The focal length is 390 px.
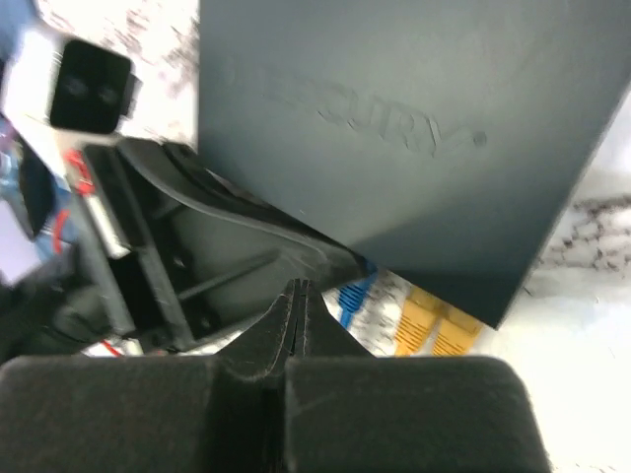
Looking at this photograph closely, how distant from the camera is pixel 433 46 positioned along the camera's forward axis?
10.7cm

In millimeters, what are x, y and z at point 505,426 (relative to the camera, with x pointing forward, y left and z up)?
(30, -15, -15)

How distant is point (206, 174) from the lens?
0.640 ft

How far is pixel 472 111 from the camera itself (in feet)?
0.343

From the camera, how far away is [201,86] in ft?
0.583

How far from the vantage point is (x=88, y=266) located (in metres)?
0.188

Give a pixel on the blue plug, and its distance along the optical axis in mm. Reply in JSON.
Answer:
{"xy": [347, 299], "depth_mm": 182}

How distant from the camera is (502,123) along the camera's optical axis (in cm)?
10.1

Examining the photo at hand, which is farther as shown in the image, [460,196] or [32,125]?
[32,125]

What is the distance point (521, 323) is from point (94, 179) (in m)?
0.180

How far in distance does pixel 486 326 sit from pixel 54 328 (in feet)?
0.680

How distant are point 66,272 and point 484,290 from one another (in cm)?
19.6

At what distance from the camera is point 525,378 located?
0.147 metres

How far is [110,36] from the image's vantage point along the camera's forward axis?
26.7cm

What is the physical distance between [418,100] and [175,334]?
13.8 cm

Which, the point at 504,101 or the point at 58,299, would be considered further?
the point at 58,299

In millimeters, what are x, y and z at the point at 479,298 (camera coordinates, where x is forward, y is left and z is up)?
(122, -51, -19)

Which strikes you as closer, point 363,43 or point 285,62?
point 363,43
